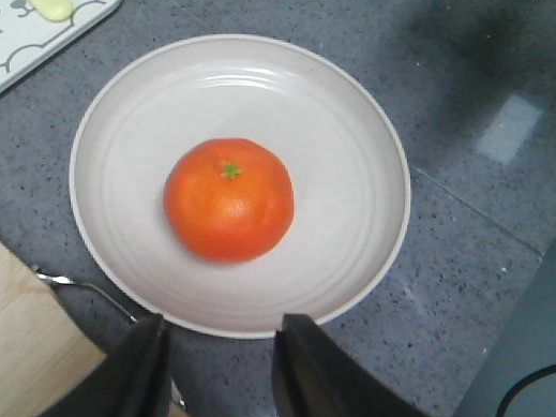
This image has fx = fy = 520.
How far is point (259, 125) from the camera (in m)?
0.355
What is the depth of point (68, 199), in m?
0.322
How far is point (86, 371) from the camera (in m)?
0.267
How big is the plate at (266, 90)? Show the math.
Physical span ≈ 19.9 cm
Edge pixels: (70, 186), (409, 186)
Span in pixels = 409 - 70 = 339 px
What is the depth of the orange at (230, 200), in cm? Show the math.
Physical span ≈ 7.0 cm
Edge pixels: (164, 200), (292, 200)
Span in pixels = 292 - 164 = 128 px
Distance from the camera = focal length × physical span / span in pixels = 520 × 7.0 / 128 = 28.4 cm
